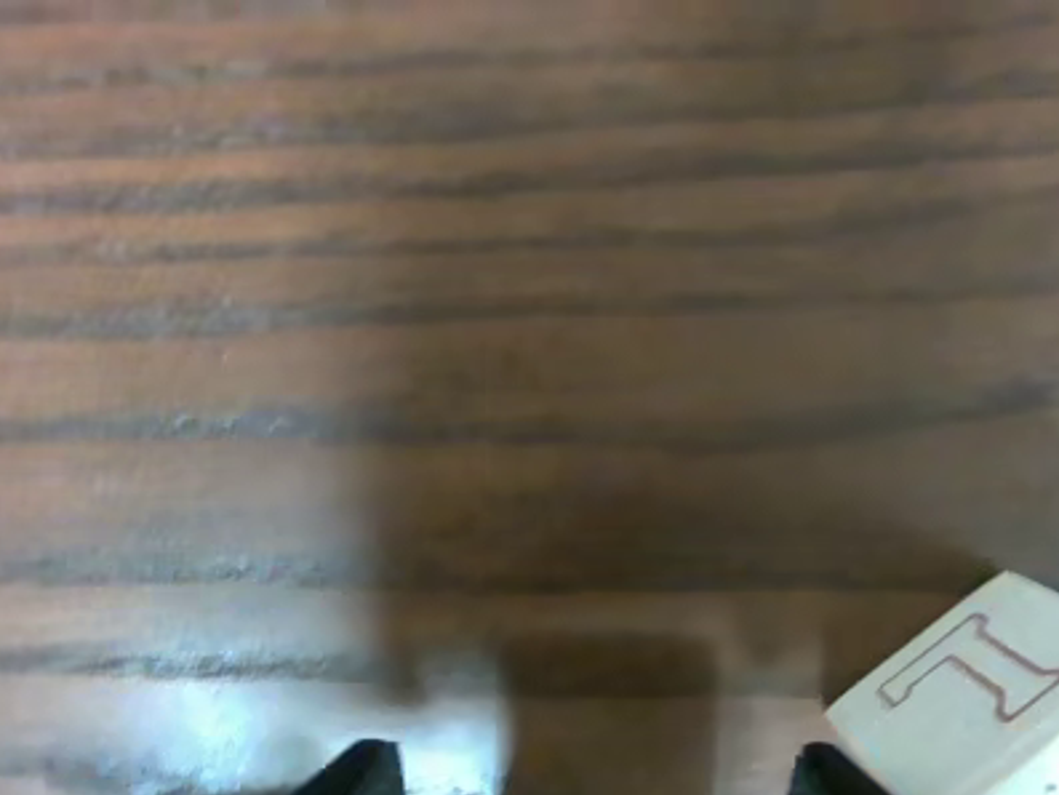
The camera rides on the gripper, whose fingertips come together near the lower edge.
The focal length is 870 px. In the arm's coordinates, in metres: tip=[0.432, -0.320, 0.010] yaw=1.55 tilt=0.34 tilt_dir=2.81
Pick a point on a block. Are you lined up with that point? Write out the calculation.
Block: at (1028, 724)
Where the gripper would land: (568, 729)
Error right in the picture ≈ 0.043 m
Error up in the picture ≈ 0.012 m
Picture right, in the arm's axes = (cos(yaw), sin(yaw)) = (cos(1.55), sin(1.55)) = (0.021, 1.000)
Picture up, in the arm's axes = (-sin(yaw), cos(yaw)) = (-1.000, 0.021)
Move = error right × picture right + error up × picture up = 0.043 × (0.021, 1.000) + 0.012 × (-1.000, 0.021) = (-0.011, 0.043) m
New position = tip + move = (0.432, -0.320) + (-0.011, 0.043) = (0.421, -0.277) m
Distance to move = √((-0.011)² + 0.043²) = 0.044 m
Lined up (within 0.02 m)? 0.044 ≥ 0.02, so no
